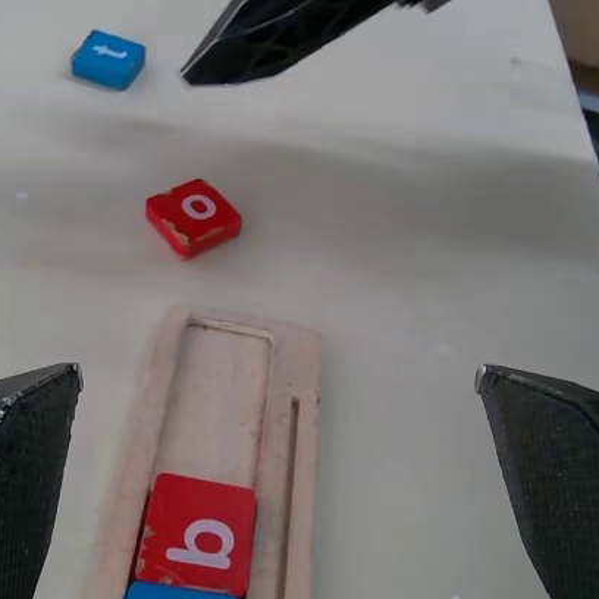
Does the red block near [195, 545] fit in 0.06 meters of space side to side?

yep

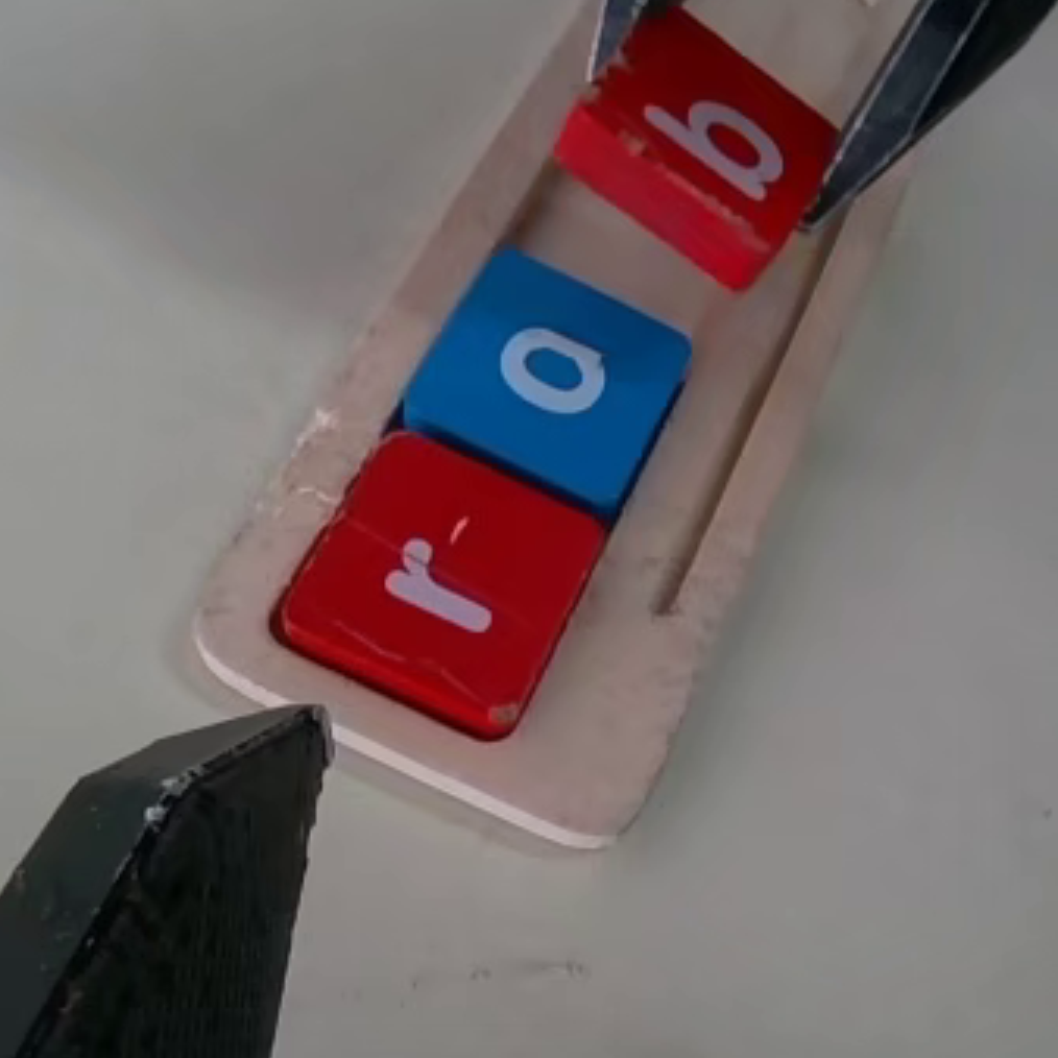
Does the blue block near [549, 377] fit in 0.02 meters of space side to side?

nope

